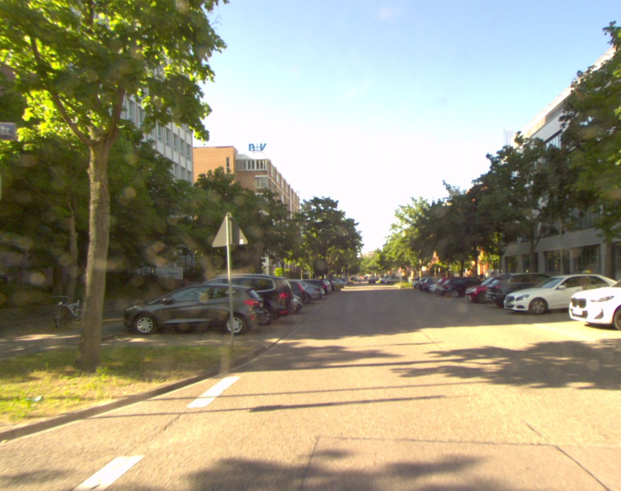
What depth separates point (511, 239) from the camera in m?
40.3

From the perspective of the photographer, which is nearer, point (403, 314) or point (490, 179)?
point (403, 314)

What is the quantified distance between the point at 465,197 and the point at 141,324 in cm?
3631

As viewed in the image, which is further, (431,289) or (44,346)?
(431,289)

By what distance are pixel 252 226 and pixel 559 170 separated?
24.0 m

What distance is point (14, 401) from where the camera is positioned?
6165mm

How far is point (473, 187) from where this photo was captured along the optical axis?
3689cm

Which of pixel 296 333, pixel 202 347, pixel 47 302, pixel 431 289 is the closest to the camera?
pixel 202 347

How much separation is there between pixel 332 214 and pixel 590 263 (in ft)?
93.4

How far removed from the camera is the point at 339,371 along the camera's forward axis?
24.7 feet

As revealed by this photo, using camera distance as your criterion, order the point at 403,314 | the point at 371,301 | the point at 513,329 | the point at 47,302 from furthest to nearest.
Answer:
1. the point at 371,301
2. the point at 47,302
3. the point at 403,314
4. the point at 513,329

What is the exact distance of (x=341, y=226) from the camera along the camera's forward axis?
50.4 metres

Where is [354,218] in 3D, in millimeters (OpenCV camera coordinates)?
(6095, -3403, 54758)

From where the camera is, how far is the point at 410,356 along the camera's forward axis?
27.3 feet

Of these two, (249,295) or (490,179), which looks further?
(490,179)

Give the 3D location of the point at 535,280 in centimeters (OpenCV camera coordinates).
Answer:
(1032, 154, 1805)

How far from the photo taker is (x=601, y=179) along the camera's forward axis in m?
16.0

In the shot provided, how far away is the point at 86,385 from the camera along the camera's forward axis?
705 cm

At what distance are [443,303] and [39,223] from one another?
18.4m

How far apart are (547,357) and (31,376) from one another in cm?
931

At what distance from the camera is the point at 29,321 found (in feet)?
55.8

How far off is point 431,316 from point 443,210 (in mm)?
28036

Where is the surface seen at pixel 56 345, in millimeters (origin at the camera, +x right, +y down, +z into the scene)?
(-6123, 2506, 11166)
